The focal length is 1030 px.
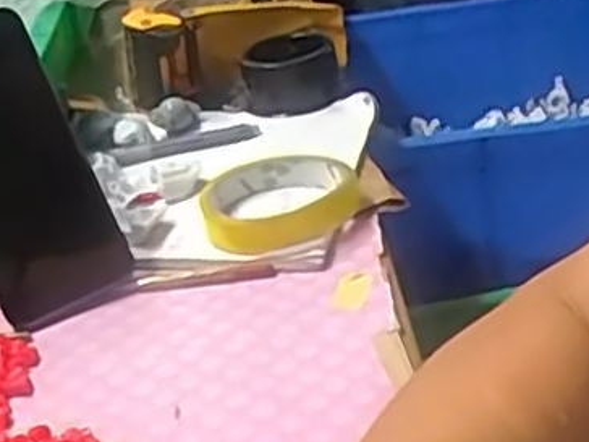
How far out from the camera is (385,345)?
0.508 metres

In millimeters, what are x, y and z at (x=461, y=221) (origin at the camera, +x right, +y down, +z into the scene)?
(176, 0, 1090)

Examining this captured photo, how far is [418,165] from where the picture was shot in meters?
1.070

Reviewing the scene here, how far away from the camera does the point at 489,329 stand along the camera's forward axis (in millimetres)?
335

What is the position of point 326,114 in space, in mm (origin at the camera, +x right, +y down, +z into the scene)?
(24, -80, 776)

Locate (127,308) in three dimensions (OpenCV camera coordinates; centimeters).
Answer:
(-9.4, 4.9, 57.6)

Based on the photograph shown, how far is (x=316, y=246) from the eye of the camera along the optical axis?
1.930ft

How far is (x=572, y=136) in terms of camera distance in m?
1.088

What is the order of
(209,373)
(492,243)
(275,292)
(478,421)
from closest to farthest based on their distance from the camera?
(478,421)
(209,373)
(275,292)
(492,243)

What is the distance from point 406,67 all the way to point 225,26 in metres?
0.710

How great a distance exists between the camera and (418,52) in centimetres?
149.0

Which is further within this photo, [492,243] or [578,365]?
[492,243]

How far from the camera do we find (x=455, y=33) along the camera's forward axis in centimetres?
149.6

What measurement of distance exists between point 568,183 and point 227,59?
0.452m

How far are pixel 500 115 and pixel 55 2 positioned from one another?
840mm

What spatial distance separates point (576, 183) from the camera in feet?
3.637

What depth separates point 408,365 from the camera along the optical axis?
498mm

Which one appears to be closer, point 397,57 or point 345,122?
point 345,122

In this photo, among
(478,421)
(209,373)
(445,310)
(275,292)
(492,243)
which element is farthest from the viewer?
(492,243)

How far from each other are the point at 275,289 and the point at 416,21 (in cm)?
99.9

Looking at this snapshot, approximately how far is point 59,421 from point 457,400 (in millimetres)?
259

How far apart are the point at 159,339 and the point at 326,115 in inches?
11.24

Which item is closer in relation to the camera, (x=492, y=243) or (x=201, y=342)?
(x=201, y=342)
